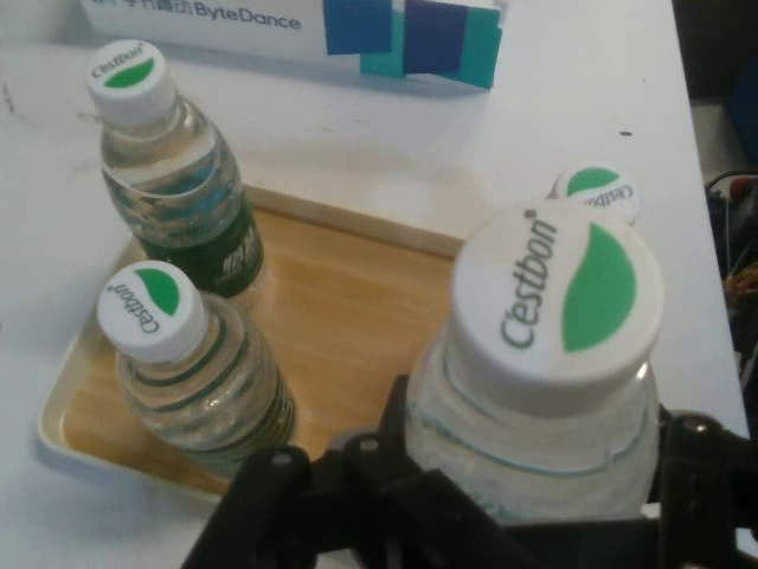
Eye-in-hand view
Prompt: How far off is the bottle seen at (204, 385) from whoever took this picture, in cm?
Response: Looks like 26.8cm.

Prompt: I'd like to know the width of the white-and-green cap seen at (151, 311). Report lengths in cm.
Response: Just about 3.1cm.

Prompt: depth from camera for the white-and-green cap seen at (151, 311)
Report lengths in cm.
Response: 23.6cm from the camera.

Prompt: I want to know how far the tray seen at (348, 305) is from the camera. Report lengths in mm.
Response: 449mm.

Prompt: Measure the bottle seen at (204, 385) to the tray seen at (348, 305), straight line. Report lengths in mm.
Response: I'd say 188mm.

